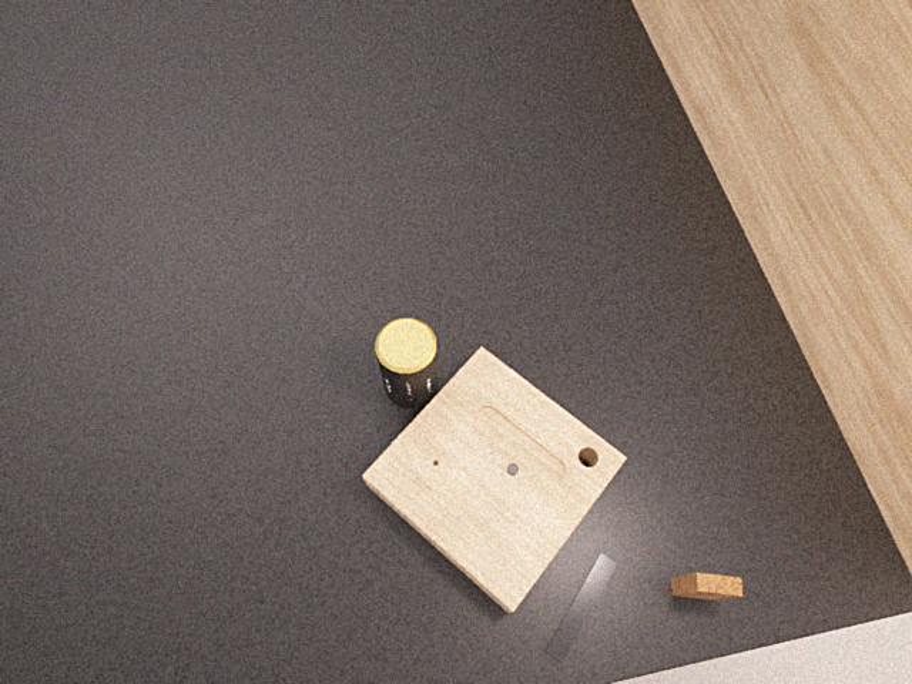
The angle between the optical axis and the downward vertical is 26 deg.
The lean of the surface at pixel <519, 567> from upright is 90 deg.
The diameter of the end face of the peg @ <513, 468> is 1.3 centimeters.
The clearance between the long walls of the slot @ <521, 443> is 2.6 centimeters.
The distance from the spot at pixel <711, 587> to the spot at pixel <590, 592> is 12.6 centimeters.
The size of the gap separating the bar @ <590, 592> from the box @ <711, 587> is 6.1 centimeters.
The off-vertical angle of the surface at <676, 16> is 0 deg.
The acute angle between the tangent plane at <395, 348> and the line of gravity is 90 deg.
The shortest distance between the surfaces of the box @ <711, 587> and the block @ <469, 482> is 11.5 centimeters.
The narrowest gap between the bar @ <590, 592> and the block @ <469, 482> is 4.1 centimeters.
